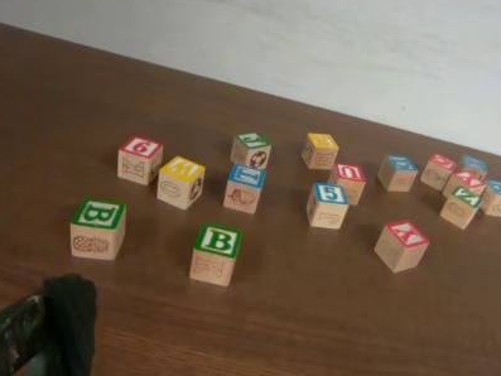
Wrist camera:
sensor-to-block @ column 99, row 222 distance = 285 mm
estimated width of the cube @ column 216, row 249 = 29 mm
